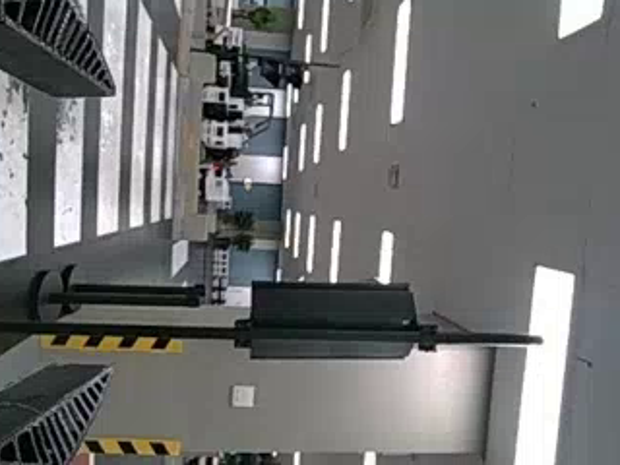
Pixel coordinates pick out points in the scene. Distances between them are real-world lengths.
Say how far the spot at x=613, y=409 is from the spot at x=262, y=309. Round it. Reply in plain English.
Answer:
Straight-line distance, the spot at x=613, y=409 to the spot at x=262, y=309: 1.5 meters.
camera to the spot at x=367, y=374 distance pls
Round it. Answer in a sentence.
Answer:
The distance from the camera to the spot at x=367, y=374 is 2.5 meters.
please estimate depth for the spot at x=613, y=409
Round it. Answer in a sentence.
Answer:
Along the camera's viewing axis, the spot at x=613, y=409 is 1.8 meters out.
